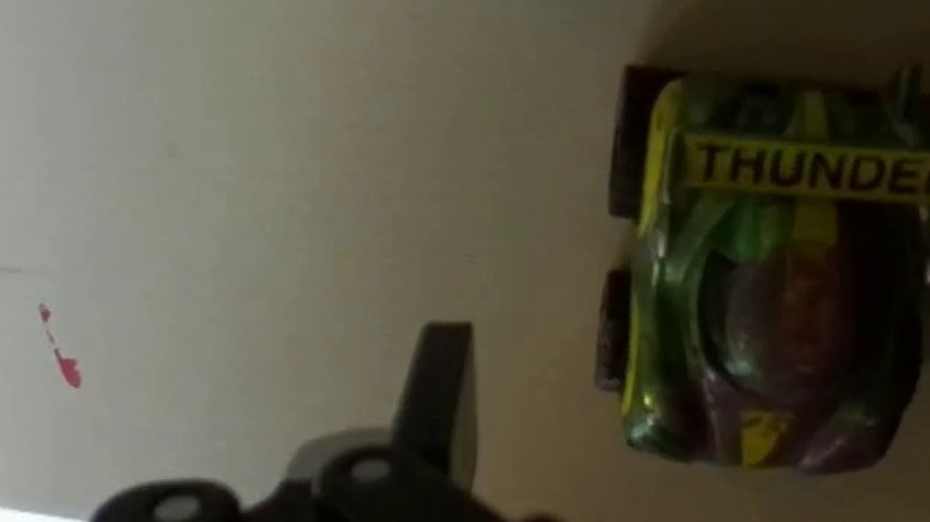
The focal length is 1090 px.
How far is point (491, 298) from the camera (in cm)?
23.2
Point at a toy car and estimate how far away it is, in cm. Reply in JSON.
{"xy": [793, 188], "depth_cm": 18.0}
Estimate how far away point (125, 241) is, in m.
0.229
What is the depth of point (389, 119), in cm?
21.9
